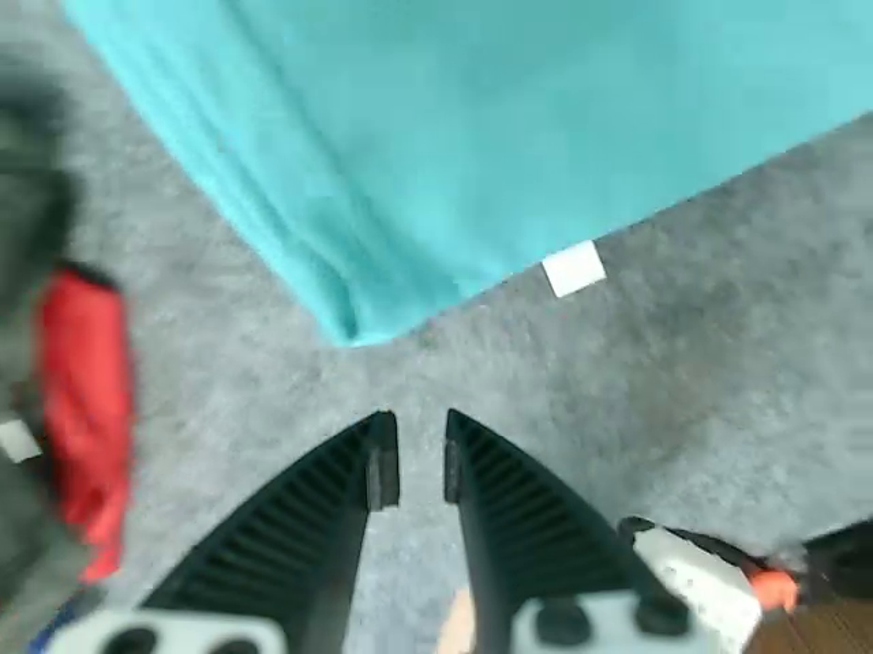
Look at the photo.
Query: Give me the direct distance from the small white tag at (573, 270) to the teal shirt at (520, 123). Round it.
Result: Roughly 4 cm.
Query: Would the small white tag at (573, 270) go between two walls 3 cm apart? (Y/N)
Result: Y.
